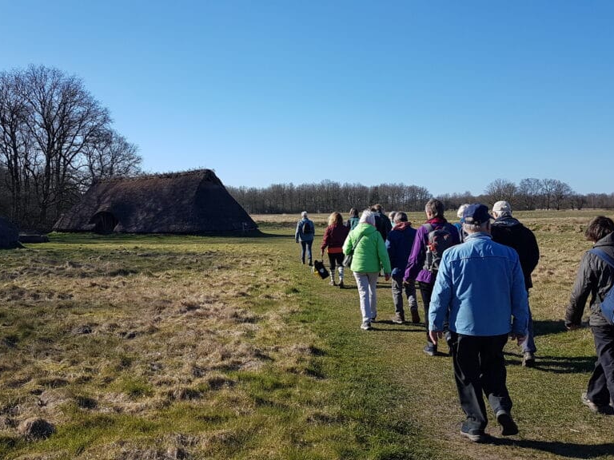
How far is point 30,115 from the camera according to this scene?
136 ft

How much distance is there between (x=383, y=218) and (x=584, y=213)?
5733cm

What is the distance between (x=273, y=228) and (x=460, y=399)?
42.4 metres

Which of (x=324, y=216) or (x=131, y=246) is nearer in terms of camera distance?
(x=131, y=246)

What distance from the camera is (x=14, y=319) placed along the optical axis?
764 centimetres

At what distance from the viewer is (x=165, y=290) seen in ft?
36.0

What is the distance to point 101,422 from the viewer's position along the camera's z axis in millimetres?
4083

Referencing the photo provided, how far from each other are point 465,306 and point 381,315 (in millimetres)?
4894

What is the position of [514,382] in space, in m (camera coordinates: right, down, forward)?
(2.26, 1.68, 5.36)

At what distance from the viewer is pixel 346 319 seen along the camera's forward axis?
8.43m

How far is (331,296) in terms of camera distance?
34.9 ft

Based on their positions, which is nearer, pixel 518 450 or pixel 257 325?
pixel 518 450

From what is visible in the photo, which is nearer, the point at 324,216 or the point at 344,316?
the point at 344,316

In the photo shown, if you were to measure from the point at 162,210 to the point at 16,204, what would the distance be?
48.8 ft

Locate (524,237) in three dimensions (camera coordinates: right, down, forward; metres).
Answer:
(2.64, 0.09, 5.98)

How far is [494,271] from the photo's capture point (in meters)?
3.96

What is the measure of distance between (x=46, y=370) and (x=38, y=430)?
1.75 meters

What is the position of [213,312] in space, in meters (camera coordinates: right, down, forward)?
(-1.74, 1.53, 8.67)

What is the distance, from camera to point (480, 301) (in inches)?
154

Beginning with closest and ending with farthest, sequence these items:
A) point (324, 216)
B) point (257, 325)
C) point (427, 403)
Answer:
1. point (427, 403)
2. point (257, 325)
3. point (324, 216)

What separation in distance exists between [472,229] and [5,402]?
15.1 ft

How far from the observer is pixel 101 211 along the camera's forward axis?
122ft

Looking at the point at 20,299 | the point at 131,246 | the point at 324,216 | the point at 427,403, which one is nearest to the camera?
the point at 427,403
